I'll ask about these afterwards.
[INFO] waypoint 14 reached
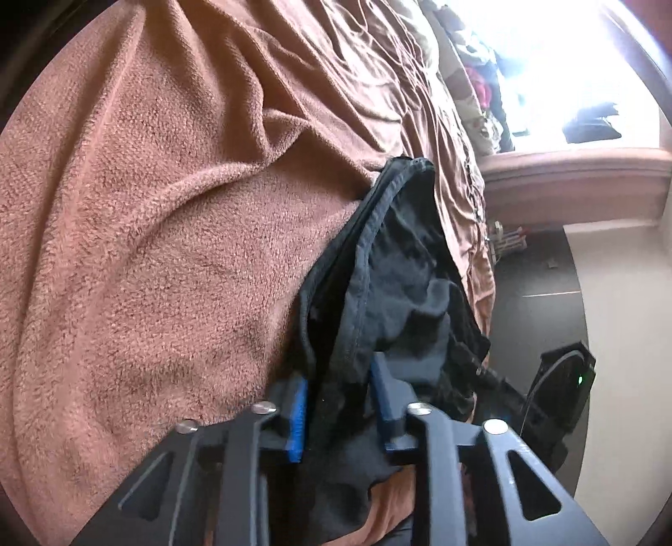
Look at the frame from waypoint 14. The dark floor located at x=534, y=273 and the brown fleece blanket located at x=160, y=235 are 209.9 cm apart.
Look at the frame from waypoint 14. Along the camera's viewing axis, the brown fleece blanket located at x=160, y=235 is 7.1 cm out.
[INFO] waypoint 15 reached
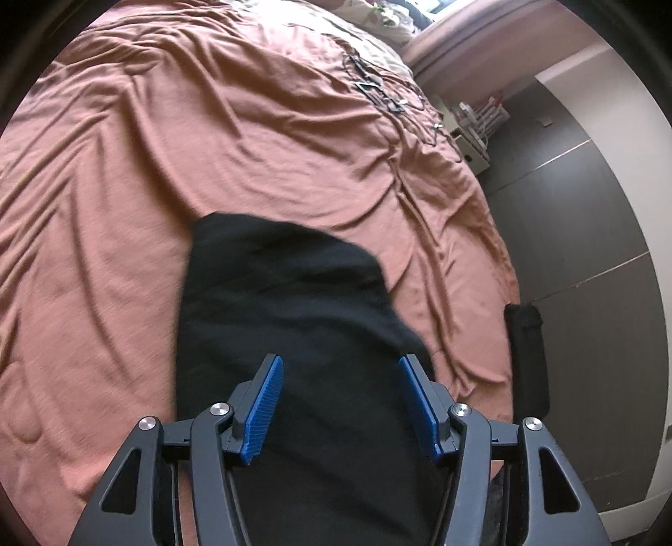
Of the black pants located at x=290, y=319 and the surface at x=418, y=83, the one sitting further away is the surface at x=418, y=83.
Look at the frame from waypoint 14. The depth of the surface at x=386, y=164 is 20.7 cm.
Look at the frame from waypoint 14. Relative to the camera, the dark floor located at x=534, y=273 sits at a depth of 150.6 cm.
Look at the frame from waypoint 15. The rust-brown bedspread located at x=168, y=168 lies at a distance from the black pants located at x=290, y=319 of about 15.2 cm.
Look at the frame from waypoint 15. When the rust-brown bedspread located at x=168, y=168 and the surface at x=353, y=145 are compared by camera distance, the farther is the surface at x=353, y=145.
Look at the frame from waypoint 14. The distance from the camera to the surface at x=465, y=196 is 50.9 cm.
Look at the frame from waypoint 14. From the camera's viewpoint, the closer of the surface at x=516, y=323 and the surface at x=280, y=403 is the surface at x=280, y=403.
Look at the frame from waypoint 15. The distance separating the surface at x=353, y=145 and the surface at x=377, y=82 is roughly 31.3 cm.
